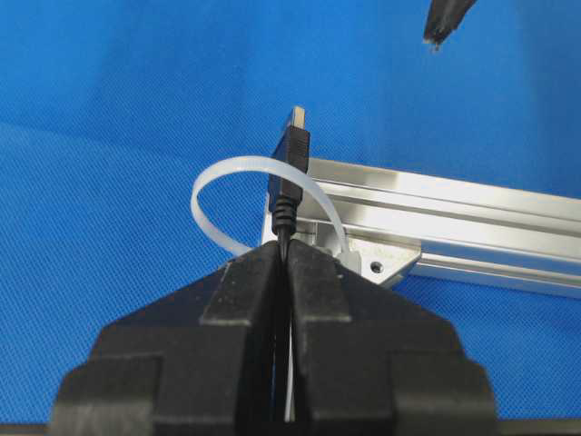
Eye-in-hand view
### The point at (76, 81) is how far from the plug near (292, 151)? Roughly is fine.
6 inches

### The point at (450, 38) is how far from the point at (576, 401)? Roughly is fine.
8 inches

### The point at (540, 22) is how far from the point at (117, 37)? Roughly is fine.
9 inches

### The point at (34, 72) is how far from the point at (77, 261)? Roughly is fine.
4 inches

### distance from camera to the plug near (292, 151)? Roughly is fine.
7 inches

